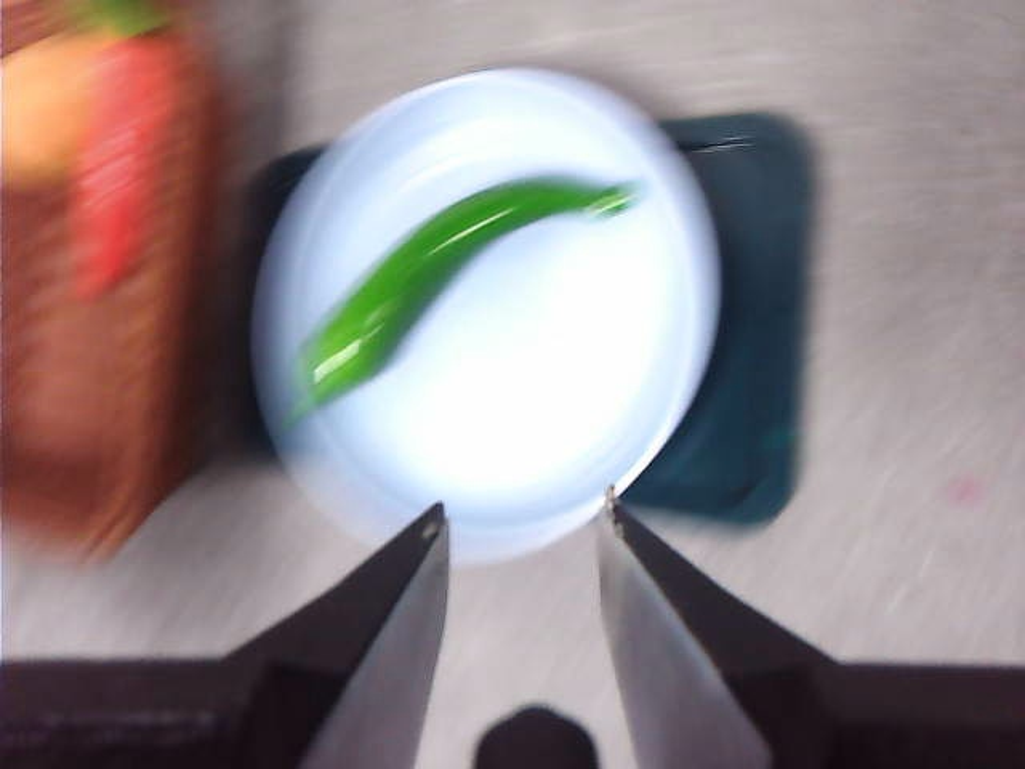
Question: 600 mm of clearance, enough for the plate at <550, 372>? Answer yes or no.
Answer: Yes

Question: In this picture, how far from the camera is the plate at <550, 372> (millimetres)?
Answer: 303 mm

